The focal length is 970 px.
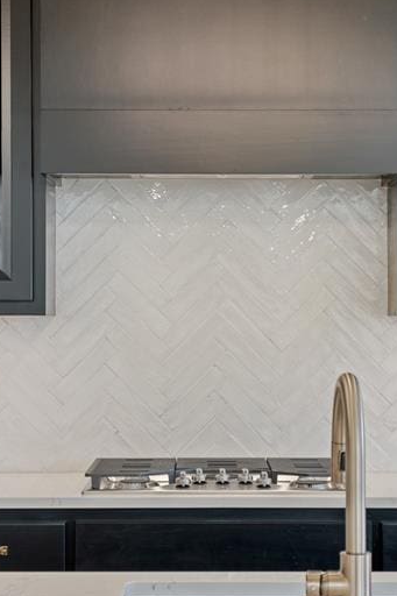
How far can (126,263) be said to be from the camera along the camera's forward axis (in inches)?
125

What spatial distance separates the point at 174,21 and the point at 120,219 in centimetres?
69

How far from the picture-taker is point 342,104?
2.78 m

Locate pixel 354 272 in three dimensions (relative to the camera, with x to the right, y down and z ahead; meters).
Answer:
(0.51, -0.08, 3.16)

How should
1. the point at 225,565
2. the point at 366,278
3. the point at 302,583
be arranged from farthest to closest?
the point at 366,278, the point at 225,565, the point at 302,583

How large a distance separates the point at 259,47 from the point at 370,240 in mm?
756

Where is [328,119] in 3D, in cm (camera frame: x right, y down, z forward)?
(37, -51, 277)

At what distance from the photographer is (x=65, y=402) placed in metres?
3.16

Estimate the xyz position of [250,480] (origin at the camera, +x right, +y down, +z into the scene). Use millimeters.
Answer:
(150, 520, 2776)

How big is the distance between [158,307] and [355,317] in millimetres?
641

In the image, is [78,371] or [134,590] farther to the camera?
[78,371]

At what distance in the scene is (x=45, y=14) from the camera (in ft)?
9.12

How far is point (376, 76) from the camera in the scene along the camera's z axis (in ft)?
9.14

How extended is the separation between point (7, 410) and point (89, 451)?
0.30 meters

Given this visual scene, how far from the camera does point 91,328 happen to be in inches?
124

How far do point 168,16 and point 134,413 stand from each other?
1.25 meters

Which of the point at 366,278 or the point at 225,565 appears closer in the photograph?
the point at 225,565

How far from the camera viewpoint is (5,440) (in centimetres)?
315

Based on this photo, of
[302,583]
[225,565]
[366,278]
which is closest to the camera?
[302,583]

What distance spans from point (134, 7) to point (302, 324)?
1.12 meters

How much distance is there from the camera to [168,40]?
9.11ft

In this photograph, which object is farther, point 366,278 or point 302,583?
point 366,278

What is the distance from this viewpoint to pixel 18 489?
9.16 ft
